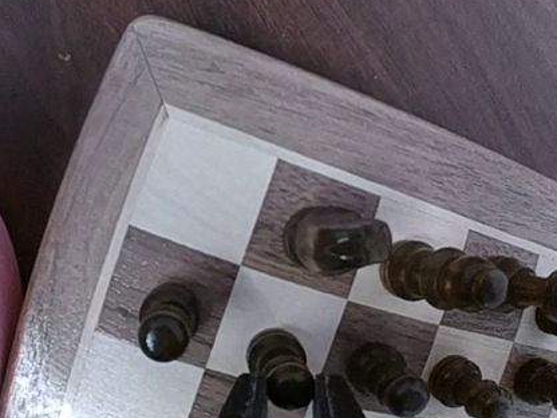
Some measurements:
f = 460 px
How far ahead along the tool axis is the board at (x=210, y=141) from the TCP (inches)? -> 1.8 in
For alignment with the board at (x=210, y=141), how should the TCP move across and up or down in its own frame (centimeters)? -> 2.1 cm left and 4.2 cm up
